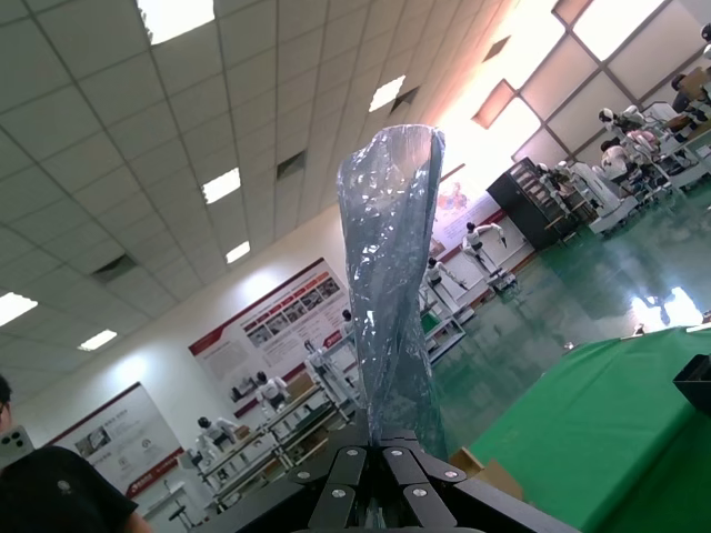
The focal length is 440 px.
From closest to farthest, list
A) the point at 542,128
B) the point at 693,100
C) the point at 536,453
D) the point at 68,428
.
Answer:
the point at 536,453
the point at 693,100
the point at 68,428
the point at 542,128

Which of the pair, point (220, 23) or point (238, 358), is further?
point (238, 358)

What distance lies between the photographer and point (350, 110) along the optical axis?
5.283 metres

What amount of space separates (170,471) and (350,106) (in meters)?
5.541

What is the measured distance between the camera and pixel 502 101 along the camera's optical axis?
760.0cm

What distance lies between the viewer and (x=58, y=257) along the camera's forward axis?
13.141 ft

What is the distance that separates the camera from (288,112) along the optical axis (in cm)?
448.2

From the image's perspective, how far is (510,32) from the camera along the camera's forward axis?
6345 millimetres

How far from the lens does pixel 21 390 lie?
5.803 m

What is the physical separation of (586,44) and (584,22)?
0.952 ft

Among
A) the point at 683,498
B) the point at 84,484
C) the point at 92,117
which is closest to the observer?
the point at 683,498

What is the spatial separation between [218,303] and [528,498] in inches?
264.46

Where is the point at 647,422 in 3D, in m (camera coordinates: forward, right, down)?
(0.824, 0.563, 0.302)

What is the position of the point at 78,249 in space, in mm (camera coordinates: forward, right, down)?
(4091, -2597, -146)

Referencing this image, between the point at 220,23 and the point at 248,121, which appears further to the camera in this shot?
the point at 248,121

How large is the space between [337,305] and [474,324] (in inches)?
87.94

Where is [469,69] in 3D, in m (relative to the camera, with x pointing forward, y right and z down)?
(6.562, 1.768, -2.958)

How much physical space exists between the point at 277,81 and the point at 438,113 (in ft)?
13.196

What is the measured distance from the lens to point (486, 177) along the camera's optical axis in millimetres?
7939

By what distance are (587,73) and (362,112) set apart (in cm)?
353.1

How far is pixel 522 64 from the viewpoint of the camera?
703.9 cm

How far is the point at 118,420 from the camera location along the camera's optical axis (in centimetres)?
628.2
